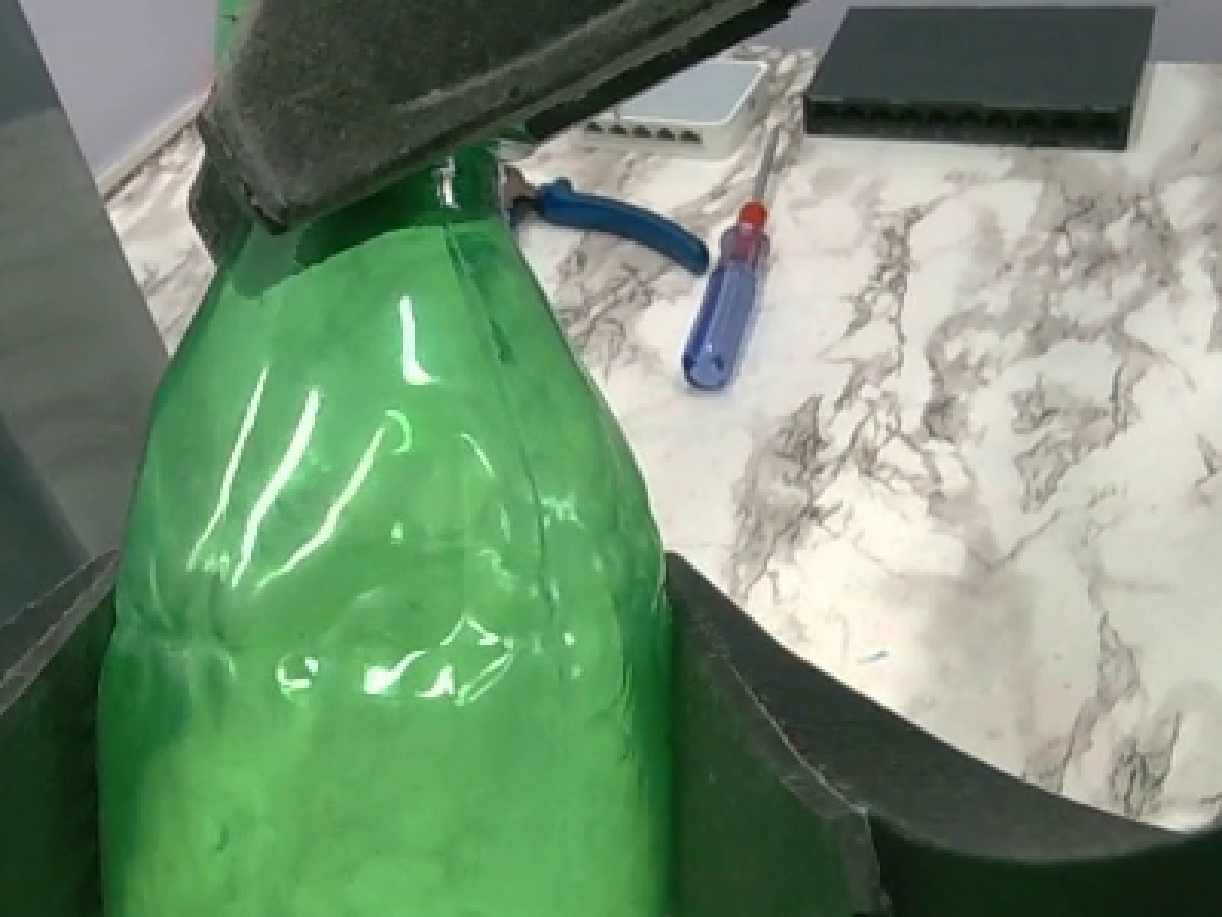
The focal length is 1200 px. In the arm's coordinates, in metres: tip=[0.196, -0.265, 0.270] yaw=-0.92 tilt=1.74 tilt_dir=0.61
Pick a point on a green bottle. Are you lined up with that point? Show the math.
Green bottle: at (389, 719)
Spot straight below the gripper: below the picture
Gap right in the picture ≈ 0.008 m
Gap up in the picture ≈ -0.039 m, after correcting for the viewing angle (in raw pixels, the point is above the landing spot)
Picture right, in the arm's axes = (cos(yaw), sin(yaw)) = (cos(-0.92), sin(-0.92)) = (0.606, -0.796)
Picture up, in the arm's axes = (-sin(yaw), cos(yaw)) = (0.796, 0.606)
Move = gap right × picture right + gap up × picture up = 0.008 × (0.606, -0.796) + (-0.039) × (0.796, 0.606) = (-0.026, -0.030) m
New position = tip + move = (0.196, -0.265) + (-0.026, -0.030) = (0.170, -0.295) m
Distance to move = √((-0.026)² + (-0.030)²) = 0.040 m
Lined up (within 0.02 m)? 0.040 ≥ 0.02, so no
